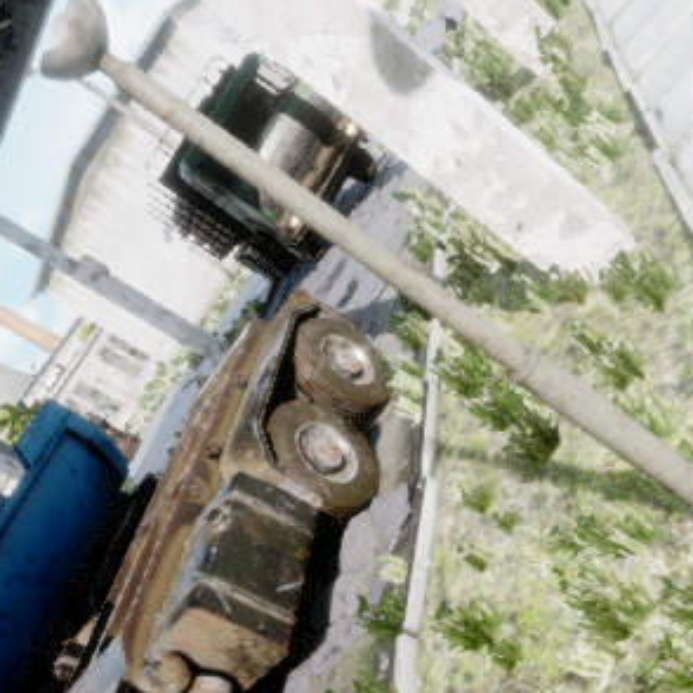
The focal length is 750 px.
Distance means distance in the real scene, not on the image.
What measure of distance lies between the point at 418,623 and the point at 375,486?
7.59ft

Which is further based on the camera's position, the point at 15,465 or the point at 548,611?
the point at 15,465

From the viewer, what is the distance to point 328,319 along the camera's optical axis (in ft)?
29.5

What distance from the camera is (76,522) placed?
11382 mm

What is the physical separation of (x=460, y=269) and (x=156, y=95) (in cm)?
590

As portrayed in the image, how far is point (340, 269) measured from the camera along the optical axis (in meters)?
16.1

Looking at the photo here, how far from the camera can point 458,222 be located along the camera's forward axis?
31.2 ft

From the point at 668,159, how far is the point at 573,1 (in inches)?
257

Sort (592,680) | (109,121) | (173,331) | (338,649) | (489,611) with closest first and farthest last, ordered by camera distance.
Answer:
1. (592,680)
2. (489,611)
3. (338,649)
4. (173,331)
5. (109,121)

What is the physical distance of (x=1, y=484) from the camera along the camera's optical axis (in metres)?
54.0

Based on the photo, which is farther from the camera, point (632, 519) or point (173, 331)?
point (173, 331)

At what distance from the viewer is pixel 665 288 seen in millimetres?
4873

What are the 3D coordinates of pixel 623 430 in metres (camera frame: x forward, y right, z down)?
(3.17, 1.22, 0.37)

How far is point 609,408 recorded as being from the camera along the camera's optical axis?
10.4ft

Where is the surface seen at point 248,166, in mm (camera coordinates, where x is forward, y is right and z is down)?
(2811, -320, -596)

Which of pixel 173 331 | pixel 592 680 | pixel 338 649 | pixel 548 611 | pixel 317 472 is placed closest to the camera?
pixel 592 680

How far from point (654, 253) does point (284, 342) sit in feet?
13.0

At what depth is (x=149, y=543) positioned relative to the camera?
7.07 meters

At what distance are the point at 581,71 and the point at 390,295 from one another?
13.1 feet

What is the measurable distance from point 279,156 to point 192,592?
13.0 meters

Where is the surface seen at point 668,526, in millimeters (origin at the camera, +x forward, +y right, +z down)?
(3592, 1642, 920)

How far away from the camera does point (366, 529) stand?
22.9 ft

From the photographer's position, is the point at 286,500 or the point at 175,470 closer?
the point at 286,500
